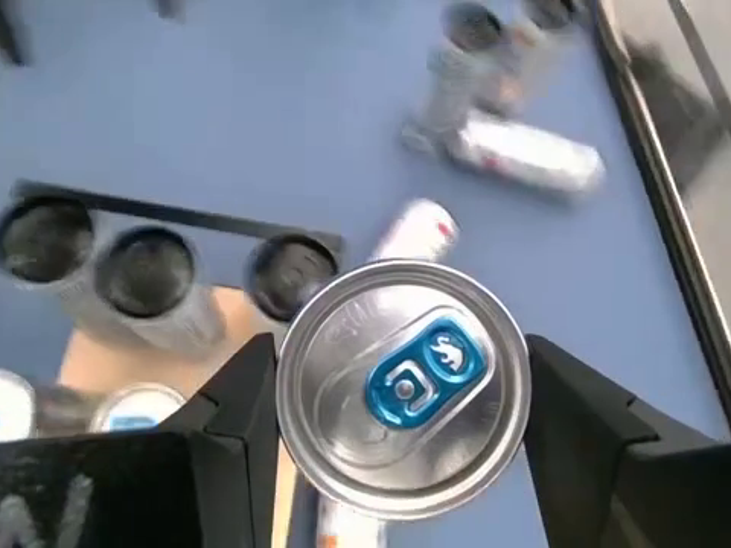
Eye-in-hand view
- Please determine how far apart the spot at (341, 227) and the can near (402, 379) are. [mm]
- About 424 mm
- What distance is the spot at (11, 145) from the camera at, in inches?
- About 19.1 in
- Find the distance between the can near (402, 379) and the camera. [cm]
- About 9.6 cm
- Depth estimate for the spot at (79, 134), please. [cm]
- About 50.1 cm
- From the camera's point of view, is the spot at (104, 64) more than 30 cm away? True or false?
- True
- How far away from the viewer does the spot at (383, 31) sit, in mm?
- About 607 mm
